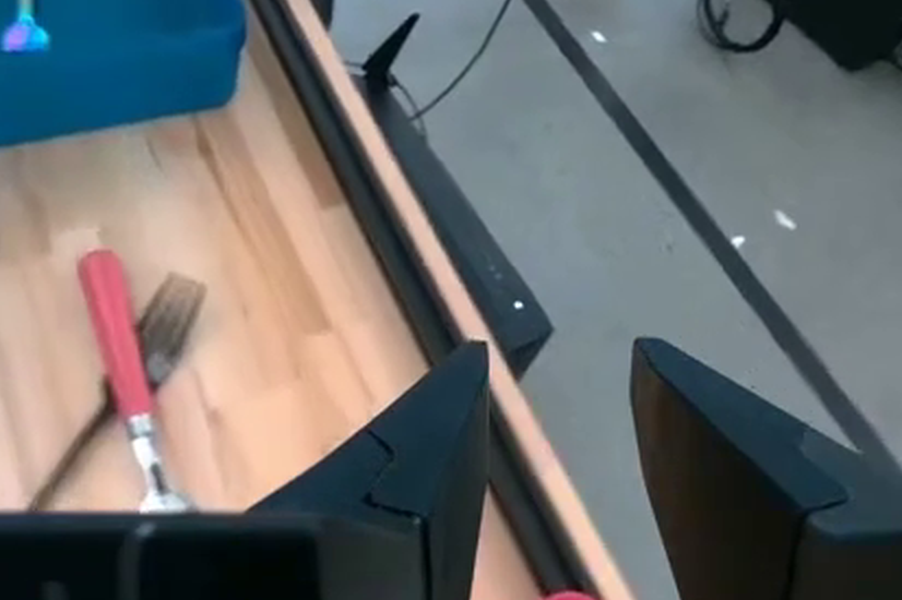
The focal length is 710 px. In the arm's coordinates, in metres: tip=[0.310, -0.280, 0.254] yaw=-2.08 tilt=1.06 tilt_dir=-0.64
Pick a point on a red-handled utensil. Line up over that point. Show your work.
Red-handled utensil: pixel (101, 269)
Going straight down, the gripper lands: below the image
Error right in the image ≈ -0.162 m
Error up in the image ≈ 0.158 m
Image right, in the arm's axes = (cos(yaw), sin(yaw)) = (cos(-2.08), sin(-2.08)) = (-0.487, -0.873)
Image up, in the arm's axes = (-sin(yaw), cos(yaw)) = (0.873, -0.487)
Move = error right * image right + error up * image up = -0.162 * (-0.487, -0.873) + 0.158 * (0.873, -0.487) = (0.217, 0.064) m
New position = tip + move = (0.310, -0.280) + (0.217, 0.064) = (0.527, -0.216) m
Distance to move = sqrt(0.217^2 + 0.064^2) = 0.226 m
Lined up to begin with (within 0.02 m)? 0.226 >= 0.02, so no
